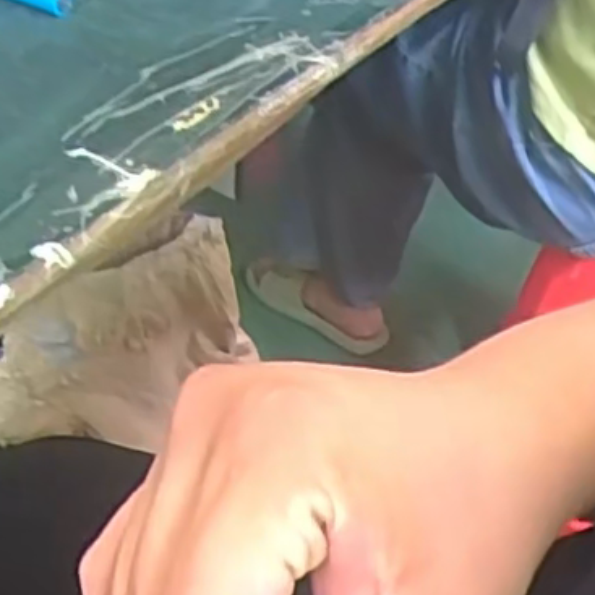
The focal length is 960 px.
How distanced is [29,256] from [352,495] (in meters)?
0.21

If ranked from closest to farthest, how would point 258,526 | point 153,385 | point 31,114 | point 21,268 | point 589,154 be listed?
point 258,526, point 21,268, point 31,114, point 153,385, point 589,154

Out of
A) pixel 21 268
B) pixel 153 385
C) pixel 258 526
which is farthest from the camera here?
pixel 153 385

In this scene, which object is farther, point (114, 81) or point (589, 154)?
point (589, 154)

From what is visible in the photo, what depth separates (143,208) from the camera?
1.325 ft

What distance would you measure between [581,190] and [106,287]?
1.458 feet

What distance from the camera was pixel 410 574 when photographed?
8.03 inches

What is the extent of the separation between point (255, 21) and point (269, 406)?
0.37 meters

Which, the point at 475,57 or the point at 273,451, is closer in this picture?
the point at 273,451

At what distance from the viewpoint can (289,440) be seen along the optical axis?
195 millimetres

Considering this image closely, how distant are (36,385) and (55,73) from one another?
231 mm

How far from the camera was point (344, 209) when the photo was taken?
121.4 cm

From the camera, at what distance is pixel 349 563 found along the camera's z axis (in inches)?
7.90

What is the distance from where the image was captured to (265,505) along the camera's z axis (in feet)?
0.63

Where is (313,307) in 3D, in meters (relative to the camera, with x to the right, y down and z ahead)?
(0.025, 0.015, 1.504)

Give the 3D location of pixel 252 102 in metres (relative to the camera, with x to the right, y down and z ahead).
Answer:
(-0.022, -0.093, 0.461)

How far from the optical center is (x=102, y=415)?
69.0cm

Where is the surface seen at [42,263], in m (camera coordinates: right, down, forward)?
(-0.097, -0.013, 0.368)

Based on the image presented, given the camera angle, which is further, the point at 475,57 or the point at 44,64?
the point at 475,57

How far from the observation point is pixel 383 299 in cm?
140.9

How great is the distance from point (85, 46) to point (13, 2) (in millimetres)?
56

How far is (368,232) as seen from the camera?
4.151 feet

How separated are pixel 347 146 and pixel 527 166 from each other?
285 millimetres
